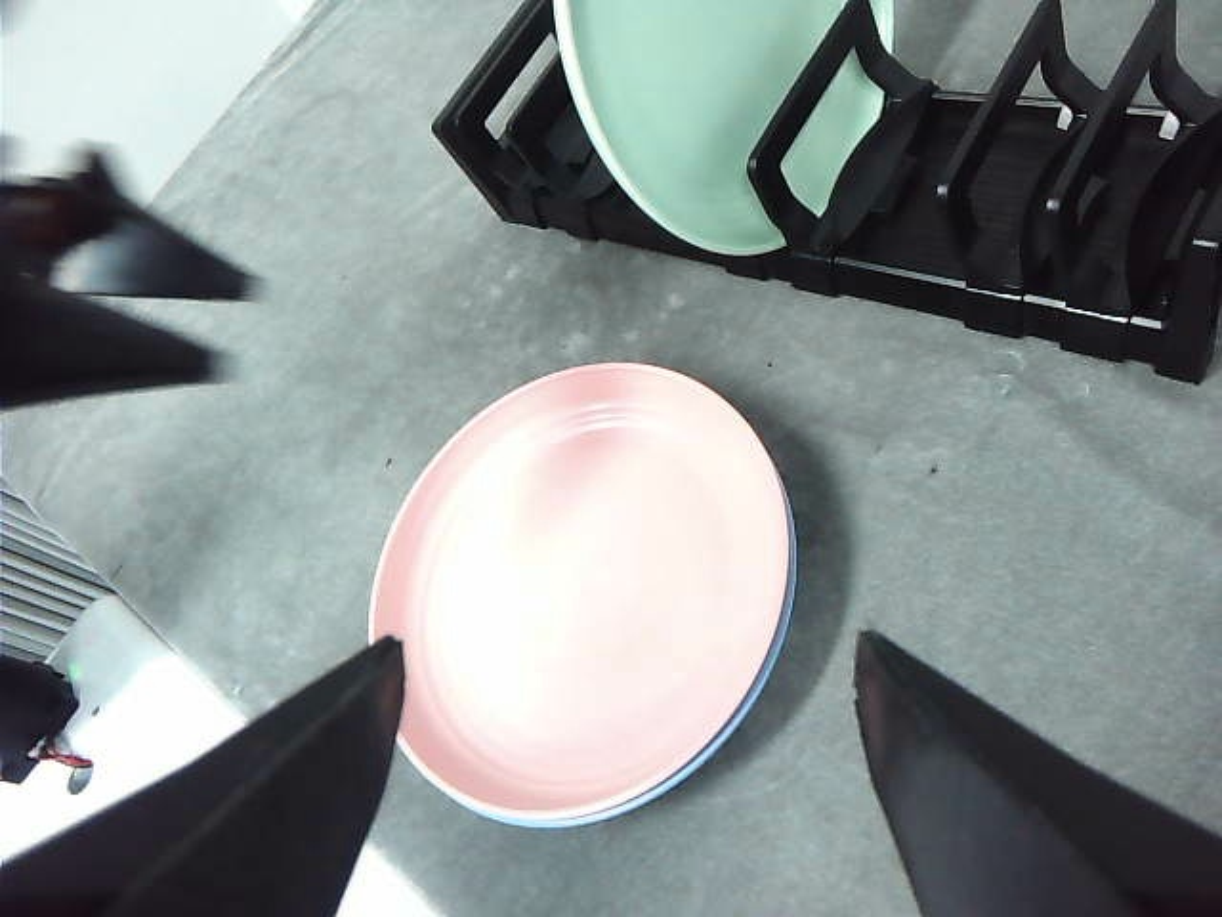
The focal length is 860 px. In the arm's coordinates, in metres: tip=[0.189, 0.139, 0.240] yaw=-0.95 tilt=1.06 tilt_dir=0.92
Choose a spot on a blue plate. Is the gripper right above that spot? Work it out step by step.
Blue plate: at (739, 715)
Spot straight below the gripper: (937, 893)
Error right in the picture ~ -0.053 m
Error up in the picture ~ 0.058 m
Picture right, in the arm's axes = (cos(yaw), sin(yaw)) = (cos(-0.95), sin(-0.95)) = (0.582, -0.813)
Picture up, in the arm's axes = (-sin(yaw), cos(yaw)) = (0.813, 0.582)
Move = error right * picture right + error up * picture up = -0.053 * (0.582, -0.813) + 0.058 * (0.813, 0.582) = (0.016, 0.077) m
New position = tip + move = (0.189, 0.139) + (0.016, 0.077) = (0.205, 0.216) m
Length of the move = sqrt(0.016**2 + 0.077**2) = 0.079 m
Lined up (within 0.02 m)? 0.079 >= 0.02, so no
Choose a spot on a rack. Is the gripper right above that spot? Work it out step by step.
Rack: at (993, 213)
Spot straight below the gripper: (937, 893)
Error right in the picture ~ 0.081 m
Error up in the picture ~ 0.258 m
Picture right, in the arm's axes = (cos(yaw), sin(yaw)) = (cos(-0.95), sin(-0.95)) = (0.582, -0.813)
Picture up, in the arm's axes = (-sin(yaw), cos(yaw)) = (0.813, 0.582)
Move = error right * picture right + error up * picture up = 0.081 * (0.582, -0.813) + 0.258 * (0.813, 0.582) = (0.257, 0.084) m
New position = tip + move = (0.189, 0.139) + (0.257, 0.084) = (0.446, 0.223) m
Length of the move = sqrt(0.257**2 + 0.084**2) = 0.270 m
Lined up (within 0.02 m)? 0.270 >= 0.02, so no
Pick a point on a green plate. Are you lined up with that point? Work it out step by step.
Green plate: at (697, 106)
Spot straight below the gripper: (937, 893)
Error right in the picture ~ -0.023 m
Error up in the picture ~ 0.308 m
Picture right, in the arm's axes = (cos(yaw), sin(yaw)) = (cos(-0.95), sin(-0.95)) = (0.582, -0.813)
Picture up, in the arm's axes = (-sin(yaw), cos(yaw)) = (0.813, 0.582)
Move = error right * picture right + error up * picture up = -0.023 * (0.582, -0.813) + 0.308 * (0.813, 0.582) = (0.237, 0.198) m
New position = tip + move = (0.189, 0.139) + (0.237, 0.198) = (0.426, 0.337) m
Length of the move = sqrt(0.237**2 + 0.198**2) = 0.309 m
Lined up (within 0.02 m)? 0.309 >= 0.02, so no
